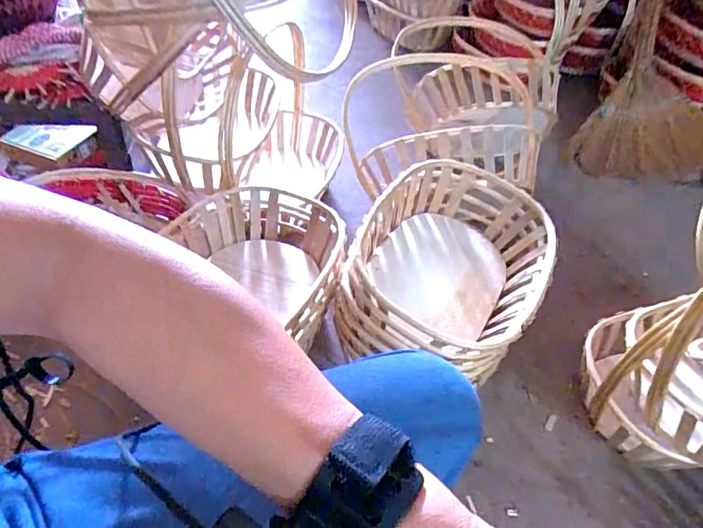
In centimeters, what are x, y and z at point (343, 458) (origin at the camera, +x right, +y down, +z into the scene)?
(-0.3, 7.3, 18.0)

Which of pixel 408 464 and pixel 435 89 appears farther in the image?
pixel 435 89

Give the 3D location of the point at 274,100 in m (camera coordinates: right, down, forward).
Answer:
(-0.185, -0.385, 1.179)

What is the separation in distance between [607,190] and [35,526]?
1.508 m

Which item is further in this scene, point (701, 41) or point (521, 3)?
point (521, 3)

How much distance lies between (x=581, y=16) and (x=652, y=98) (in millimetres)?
342

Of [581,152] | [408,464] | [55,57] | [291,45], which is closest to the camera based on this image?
[408,464]

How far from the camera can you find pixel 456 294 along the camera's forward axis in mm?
878

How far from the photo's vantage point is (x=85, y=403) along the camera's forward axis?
0.811 m

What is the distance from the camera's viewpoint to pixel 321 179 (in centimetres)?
133.5

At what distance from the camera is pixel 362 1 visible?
1906 millimetres

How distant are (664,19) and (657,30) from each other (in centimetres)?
3.1

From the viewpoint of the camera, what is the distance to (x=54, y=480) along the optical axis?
0.334m

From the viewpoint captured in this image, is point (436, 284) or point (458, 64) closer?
point (436, 284)

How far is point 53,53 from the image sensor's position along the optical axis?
0.919 metres

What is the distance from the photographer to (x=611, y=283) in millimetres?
1189

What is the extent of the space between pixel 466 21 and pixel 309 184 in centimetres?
74.8

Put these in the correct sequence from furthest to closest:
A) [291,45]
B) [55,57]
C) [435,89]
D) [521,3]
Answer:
[521,3] > [435,89] > [291,45] > [55,57]

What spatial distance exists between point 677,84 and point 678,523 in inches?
50.55

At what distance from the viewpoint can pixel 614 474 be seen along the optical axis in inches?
33.89

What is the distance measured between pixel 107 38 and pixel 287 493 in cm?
85.4

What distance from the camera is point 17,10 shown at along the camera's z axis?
908mm

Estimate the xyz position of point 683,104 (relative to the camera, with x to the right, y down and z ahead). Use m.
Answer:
(0.979, -0.469, 1.558)
